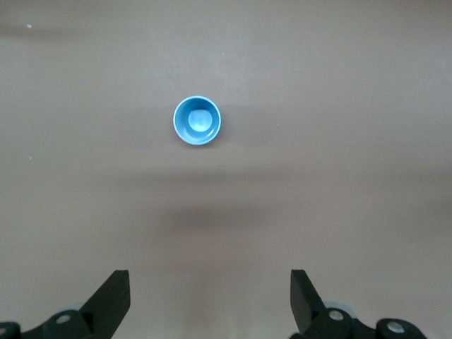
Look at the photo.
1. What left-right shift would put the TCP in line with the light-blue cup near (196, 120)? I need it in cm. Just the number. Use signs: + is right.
-5.1
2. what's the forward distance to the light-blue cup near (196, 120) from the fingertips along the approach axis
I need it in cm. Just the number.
37.2
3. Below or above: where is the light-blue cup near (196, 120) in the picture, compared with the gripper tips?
above
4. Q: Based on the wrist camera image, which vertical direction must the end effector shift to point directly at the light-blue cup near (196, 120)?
up
